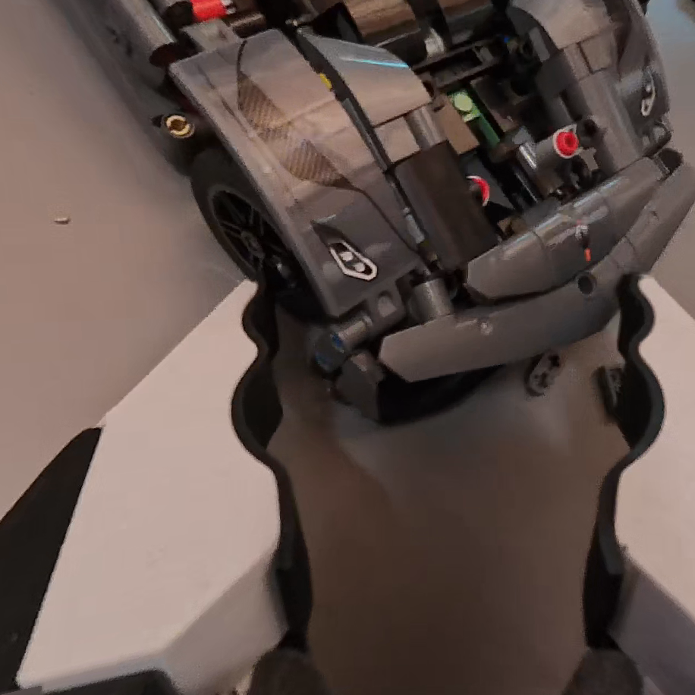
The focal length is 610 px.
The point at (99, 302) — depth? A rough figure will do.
154mm
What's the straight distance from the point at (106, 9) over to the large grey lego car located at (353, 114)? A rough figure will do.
61mm
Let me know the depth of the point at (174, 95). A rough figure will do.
144mm
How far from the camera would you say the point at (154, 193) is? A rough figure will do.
165mm
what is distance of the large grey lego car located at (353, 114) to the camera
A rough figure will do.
127mm
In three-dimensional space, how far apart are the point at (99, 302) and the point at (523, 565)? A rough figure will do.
124mm
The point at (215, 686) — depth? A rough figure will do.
71mm
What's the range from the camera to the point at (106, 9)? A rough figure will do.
144mm
